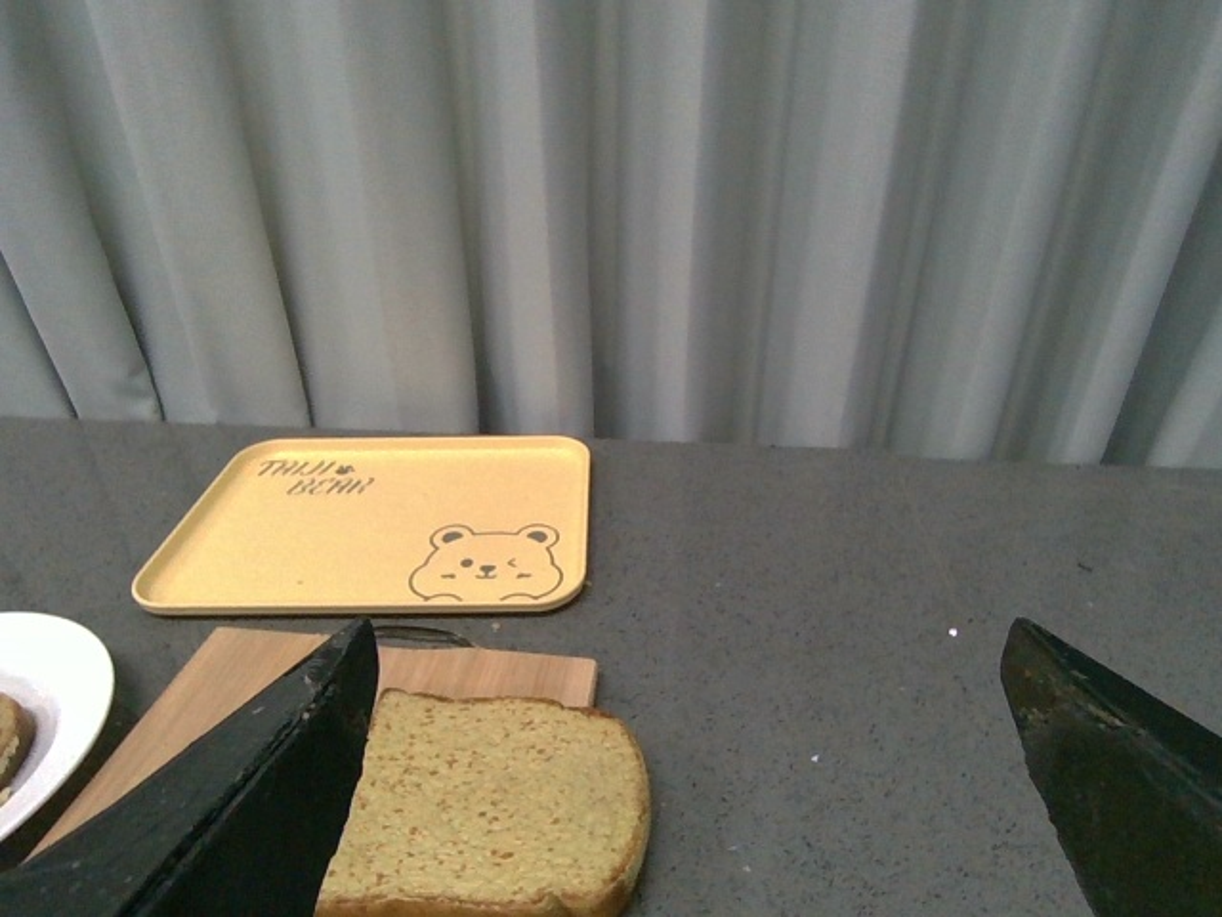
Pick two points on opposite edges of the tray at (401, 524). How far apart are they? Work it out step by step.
True size: about 31.6 cm
Opposite edges: (176, 528), (586, 524)
Apparent size = sqrt((586 - 176)^2 + (528 - 524)^2) = 410 px
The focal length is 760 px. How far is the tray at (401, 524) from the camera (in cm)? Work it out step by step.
Distance from the camera = focal length * true size / apparent size = 760 * 31.6 / 410 = 58.6 cm
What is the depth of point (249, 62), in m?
0.590
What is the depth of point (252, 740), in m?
0.074
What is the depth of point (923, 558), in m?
0.559
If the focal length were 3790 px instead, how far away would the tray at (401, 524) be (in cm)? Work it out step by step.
Distance from the camera = focal length * true size / apparent size = 3790 * 31.6 / 410 = 292.1 cm
